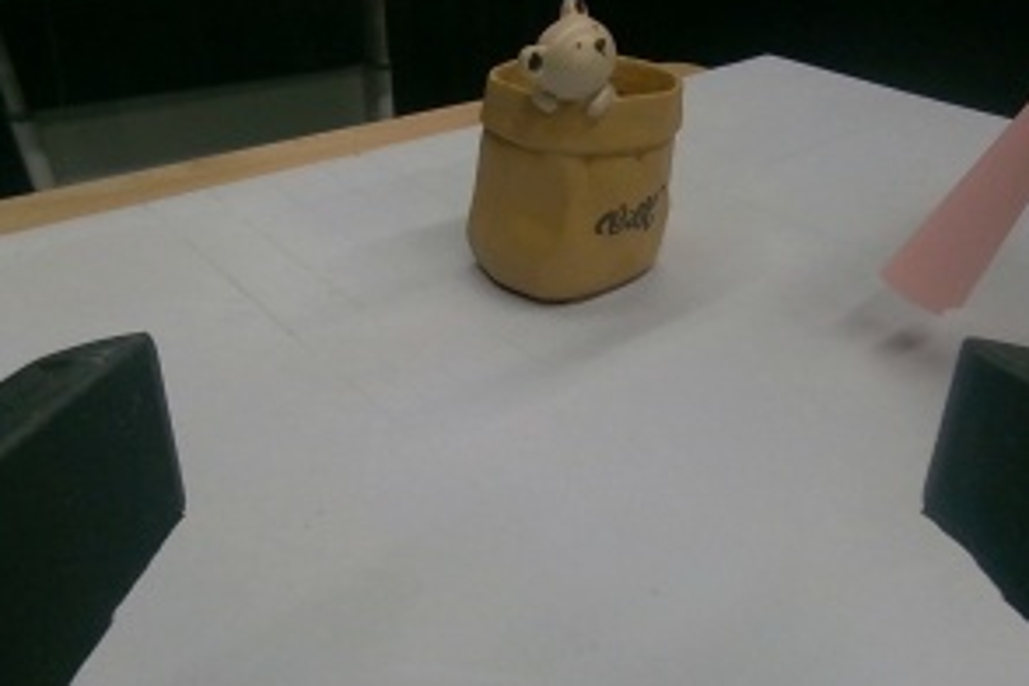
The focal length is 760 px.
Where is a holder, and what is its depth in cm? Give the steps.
Location: (575, 190)
Endpoints: (478, 168), (666, 189)
Size in the image = sqrt((666 - 478)**2 + (189 - 168)**2) = 189 px
Real size ~ 7.4 cm
Distance from the camera = focal length * real size / size in the image = 760 * 7.4 / 189 = 29.8 cm
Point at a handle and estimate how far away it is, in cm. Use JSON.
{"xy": [981, 215], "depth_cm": 25.0}
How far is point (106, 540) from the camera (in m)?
0.074
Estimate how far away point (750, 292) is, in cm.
31.9
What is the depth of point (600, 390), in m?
0.260
